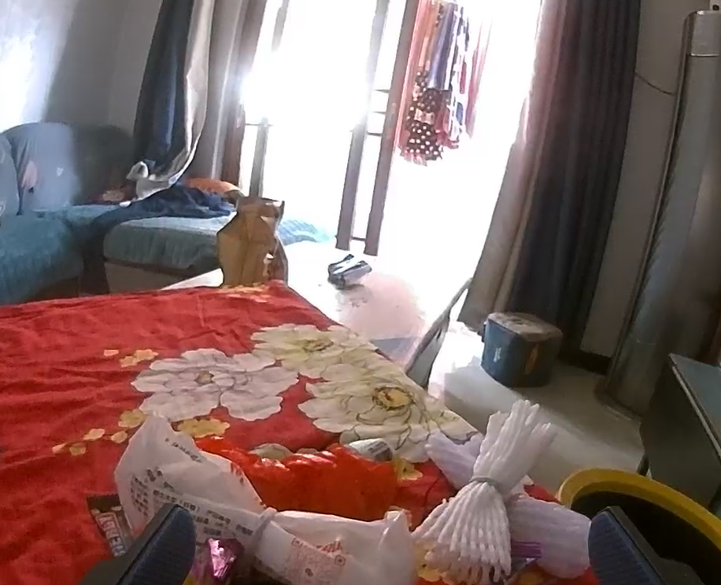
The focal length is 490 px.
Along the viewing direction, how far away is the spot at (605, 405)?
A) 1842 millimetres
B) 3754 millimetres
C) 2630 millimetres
A) 1842 millimetres
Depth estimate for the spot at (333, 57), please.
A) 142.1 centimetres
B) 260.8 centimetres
B) 260.8 centimetres
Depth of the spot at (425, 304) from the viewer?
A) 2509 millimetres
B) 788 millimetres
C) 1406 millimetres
C) 1406 millimetres
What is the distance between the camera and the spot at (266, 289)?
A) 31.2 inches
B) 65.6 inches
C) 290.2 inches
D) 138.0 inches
A) 31.2 inches
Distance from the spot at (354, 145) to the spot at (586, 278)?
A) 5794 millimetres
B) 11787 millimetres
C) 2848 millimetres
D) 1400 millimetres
D) 1400 millimetres
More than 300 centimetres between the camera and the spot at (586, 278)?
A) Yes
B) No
B) No
